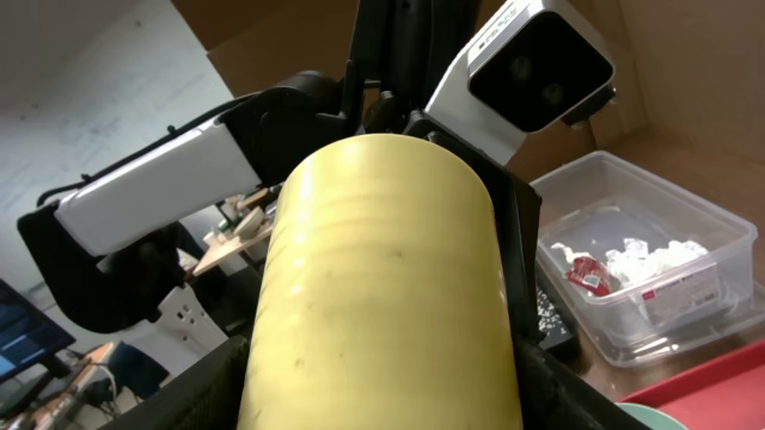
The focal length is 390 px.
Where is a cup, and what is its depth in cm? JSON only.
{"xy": [383, 275], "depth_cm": 7.7}
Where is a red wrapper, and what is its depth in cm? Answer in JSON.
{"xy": [586, 269], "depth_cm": 48.9}
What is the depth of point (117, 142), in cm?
233.9
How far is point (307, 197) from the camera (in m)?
0.093
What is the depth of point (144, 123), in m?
2.299
